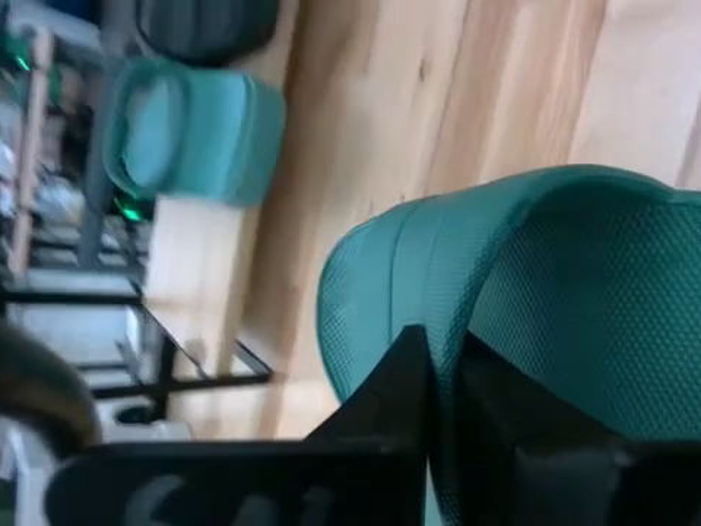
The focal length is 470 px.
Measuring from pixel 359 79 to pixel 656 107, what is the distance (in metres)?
0.187

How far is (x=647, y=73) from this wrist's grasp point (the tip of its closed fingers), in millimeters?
133

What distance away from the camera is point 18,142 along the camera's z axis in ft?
9.105

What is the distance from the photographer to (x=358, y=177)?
0.966 ft

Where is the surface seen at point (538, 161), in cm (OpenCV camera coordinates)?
(7.9, -4.3, 19.3)

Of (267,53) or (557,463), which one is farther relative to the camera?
(267,53)

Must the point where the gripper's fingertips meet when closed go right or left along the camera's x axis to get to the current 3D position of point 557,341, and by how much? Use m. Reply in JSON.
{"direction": "right", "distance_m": 0.039}

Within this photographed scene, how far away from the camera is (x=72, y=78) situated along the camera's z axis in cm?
276.9

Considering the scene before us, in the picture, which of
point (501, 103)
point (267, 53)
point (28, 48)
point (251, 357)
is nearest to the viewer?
point (501, 103)

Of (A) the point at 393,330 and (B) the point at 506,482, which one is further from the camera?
(A) the point at 393,330

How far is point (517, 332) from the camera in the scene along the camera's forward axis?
136 millimetres

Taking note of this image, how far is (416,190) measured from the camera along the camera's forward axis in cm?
25.1

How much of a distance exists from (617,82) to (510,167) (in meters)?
0.053

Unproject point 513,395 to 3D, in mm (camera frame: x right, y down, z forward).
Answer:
(24, 20, 68)

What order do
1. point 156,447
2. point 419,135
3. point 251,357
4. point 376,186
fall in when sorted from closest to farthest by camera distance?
point 156,447 < point 419,135 < point 376,186 < point 251,357

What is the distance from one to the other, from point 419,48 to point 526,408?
0.238 meters

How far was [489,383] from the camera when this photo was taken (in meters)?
0.072

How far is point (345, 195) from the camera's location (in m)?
0.305

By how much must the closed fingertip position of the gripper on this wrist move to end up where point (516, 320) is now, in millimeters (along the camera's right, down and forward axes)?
(29, -3, 28)

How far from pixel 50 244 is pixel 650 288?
3.287 meters

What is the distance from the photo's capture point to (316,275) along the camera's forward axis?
0.325 m

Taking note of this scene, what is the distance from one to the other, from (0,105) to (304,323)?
127.09 inches

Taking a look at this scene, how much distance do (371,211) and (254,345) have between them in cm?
17.2

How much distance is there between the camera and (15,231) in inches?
109.68

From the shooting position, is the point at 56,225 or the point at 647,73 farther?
the point at 56,225

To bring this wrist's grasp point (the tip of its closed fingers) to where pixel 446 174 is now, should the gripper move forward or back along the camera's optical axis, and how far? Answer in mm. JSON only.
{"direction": "forward", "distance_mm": 128}

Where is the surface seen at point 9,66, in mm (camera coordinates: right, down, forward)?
(-1854, -1074, 2768)
